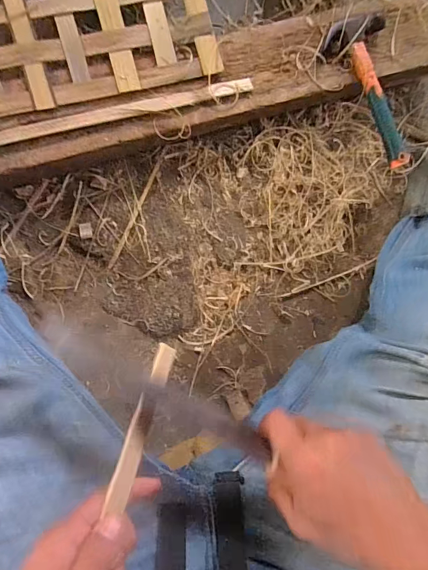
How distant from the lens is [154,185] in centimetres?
52.8

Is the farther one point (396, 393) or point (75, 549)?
point (396, 393)

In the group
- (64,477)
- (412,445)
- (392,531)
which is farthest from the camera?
(412,445)

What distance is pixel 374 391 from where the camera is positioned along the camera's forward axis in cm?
39.3

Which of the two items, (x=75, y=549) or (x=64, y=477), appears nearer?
(x=75, y=549)

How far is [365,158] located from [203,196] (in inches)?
10.22

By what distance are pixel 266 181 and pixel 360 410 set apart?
33.5cm

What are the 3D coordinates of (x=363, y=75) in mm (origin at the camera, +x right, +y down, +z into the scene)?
(205, -287, 504)

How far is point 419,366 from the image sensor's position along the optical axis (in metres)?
0.392

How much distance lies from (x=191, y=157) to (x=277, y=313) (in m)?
0.263

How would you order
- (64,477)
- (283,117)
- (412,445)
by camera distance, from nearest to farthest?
(64,477) < (412,445) < (283,117)

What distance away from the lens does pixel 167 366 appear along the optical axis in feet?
0.974

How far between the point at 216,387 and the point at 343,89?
473 mm

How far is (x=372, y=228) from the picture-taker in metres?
0.590

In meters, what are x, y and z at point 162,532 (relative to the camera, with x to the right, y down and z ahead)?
(-0.043, 0.208, 0.310)

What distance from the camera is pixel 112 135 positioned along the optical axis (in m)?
0.476

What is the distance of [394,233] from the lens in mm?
535

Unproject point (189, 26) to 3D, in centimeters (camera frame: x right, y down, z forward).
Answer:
(-3.2, -33.8, 48.1)

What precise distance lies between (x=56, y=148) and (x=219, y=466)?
42.1 centimetres

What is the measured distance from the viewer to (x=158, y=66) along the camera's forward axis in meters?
0.480

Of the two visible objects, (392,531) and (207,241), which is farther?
(207,241)

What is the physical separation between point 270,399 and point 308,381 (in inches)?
1.93

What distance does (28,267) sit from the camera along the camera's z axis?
50.6cm
